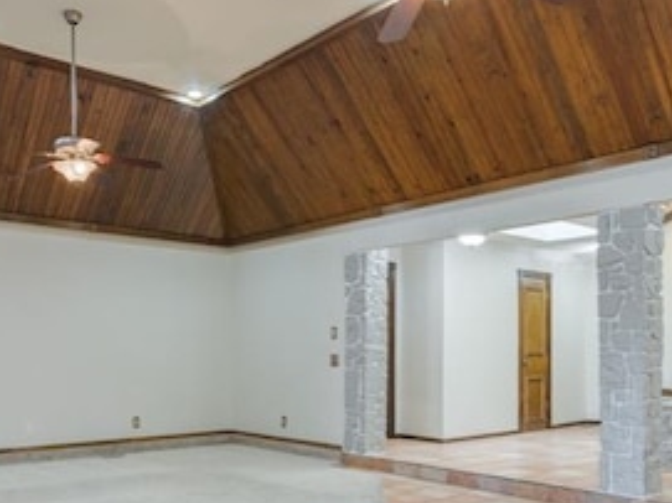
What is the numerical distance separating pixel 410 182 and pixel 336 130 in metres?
0.86

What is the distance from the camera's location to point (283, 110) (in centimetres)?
685

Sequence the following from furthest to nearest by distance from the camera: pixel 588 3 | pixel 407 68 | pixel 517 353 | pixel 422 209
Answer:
1. pixel 517 353
2. pixel 422 209
3. pixel 407 68
4. pixel 588 3

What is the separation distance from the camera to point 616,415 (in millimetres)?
5455

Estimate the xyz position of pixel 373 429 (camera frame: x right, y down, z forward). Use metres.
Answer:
(0.38, 1.91, 7.22)

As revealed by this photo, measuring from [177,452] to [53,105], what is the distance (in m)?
4.04

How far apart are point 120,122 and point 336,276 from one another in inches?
110

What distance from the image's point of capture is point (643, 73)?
5079 mm

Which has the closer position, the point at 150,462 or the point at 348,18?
the point at 348,18

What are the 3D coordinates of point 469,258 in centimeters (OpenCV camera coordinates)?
(165, 15, 908)

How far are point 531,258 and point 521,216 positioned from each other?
12.6 feet

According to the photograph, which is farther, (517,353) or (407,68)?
(517,353)

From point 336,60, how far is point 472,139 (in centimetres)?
131

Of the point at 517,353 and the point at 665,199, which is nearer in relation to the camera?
the point at 665,199

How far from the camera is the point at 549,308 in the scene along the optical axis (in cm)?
1020

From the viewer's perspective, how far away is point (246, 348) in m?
8.78

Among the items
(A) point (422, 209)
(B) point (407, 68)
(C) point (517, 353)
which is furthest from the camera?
(C) point (517, 353)

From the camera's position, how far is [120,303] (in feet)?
26.0

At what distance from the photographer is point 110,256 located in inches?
312

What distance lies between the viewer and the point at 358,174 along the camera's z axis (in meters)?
7.12

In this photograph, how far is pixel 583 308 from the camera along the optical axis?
35.4 feet

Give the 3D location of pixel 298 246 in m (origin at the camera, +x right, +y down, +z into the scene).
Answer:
(-0.47, -0.02, 8.31)

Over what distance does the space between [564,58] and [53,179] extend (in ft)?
16.0
